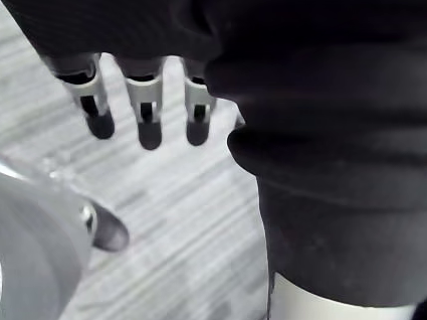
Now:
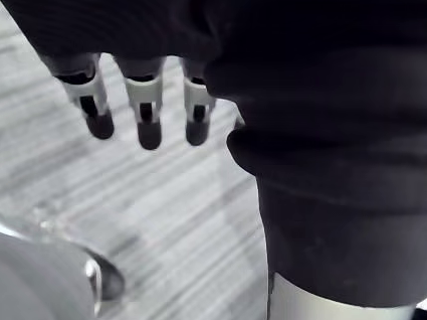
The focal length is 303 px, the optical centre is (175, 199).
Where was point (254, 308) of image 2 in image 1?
[255, 266]
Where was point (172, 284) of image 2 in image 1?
[176, 239]
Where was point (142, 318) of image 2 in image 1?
[145, 269]
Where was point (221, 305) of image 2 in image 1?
[223, 262]
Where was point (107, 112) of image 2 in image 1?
on the gripper
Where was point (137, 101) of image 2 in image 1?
on the gripper
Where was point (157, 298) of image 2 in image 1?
[161, 251]
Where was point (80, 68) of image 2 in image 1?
on the gripper
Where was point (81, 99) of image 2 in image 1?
on the gripper
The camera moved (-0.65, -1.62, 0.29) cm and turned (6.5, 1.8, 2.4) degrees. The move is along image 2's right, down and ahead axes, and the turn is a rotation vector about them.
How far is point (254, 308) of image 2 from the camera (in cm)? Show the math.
Same point in image 1: (255, 266)
Lens distortion: small
Corrected for the turn = (255, 266) rotated by (-6.5, -1.8, -2.4) degrees = (251, 299)
Disparity in y = 299 - 308 = -9 px, too small to triangulate
Estimated depth ~ 64.9 cm
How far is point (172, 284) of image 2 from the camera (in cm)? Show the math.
Same point in image 1: (176, 239)
Lens distortion: small
Corrected for the turn = (176, 239) rotated by (-6.5, -1.8, -2.4) degrees = (169, 275)
Disparity in y = 275 - 284 = -9 px, too small to triangulate
Estimated depth ~ 58.7 cm
